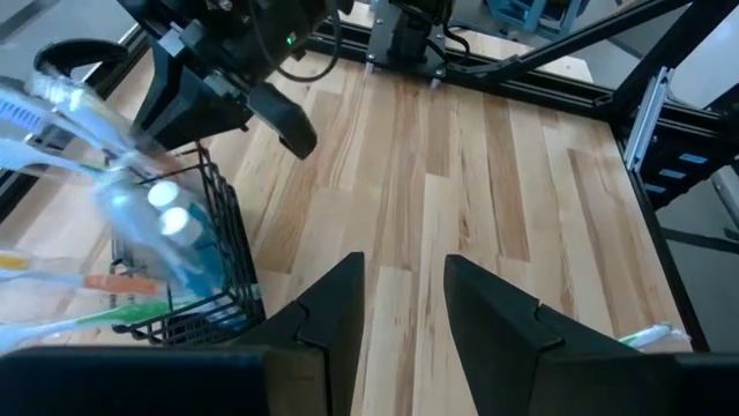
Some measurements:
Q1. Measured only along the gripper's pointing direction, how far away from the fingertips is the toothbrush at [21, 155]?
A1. About 11.6 cm.

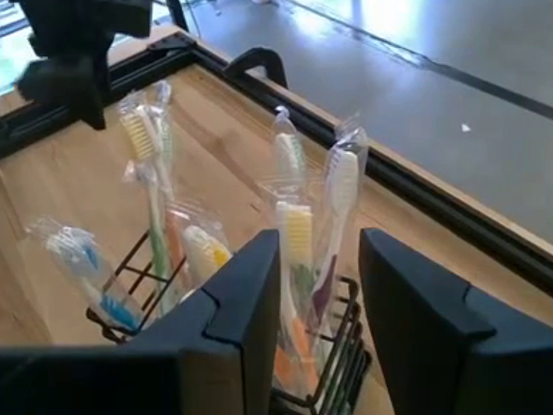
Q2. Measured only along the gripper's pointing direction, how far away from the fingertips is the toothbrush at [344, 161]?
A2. About 9.6 cm.

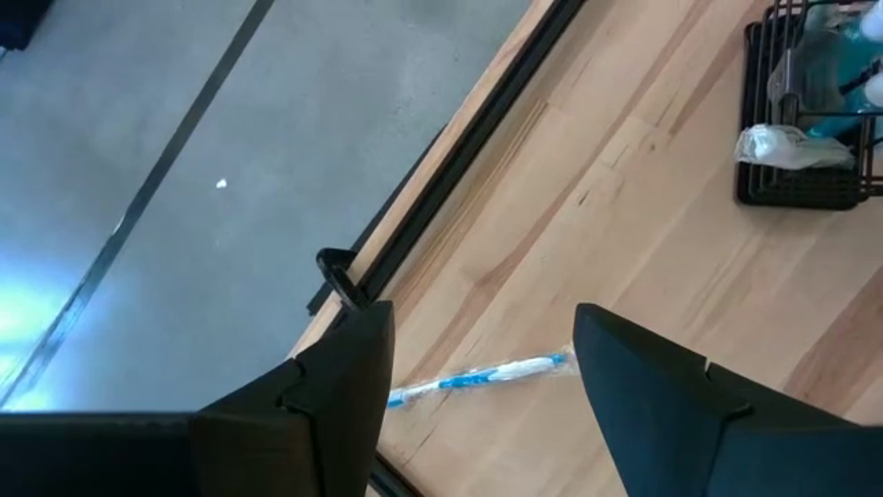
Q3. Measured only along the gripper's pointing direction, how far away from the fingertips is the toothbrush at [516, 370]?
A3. About 24.6 cm.

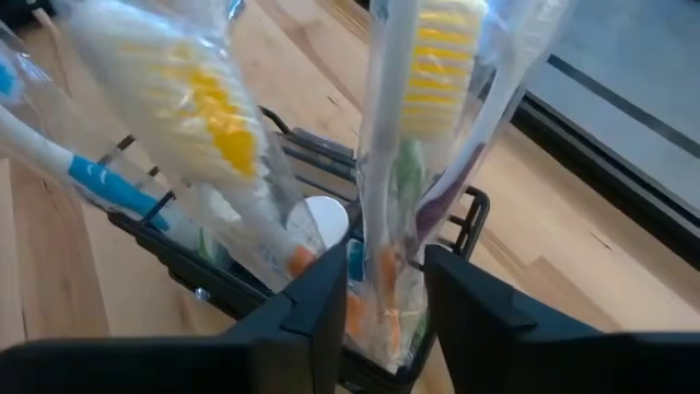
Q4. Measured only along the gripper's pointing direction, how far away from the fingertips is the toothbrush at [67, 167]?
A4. About 2.4 cm.

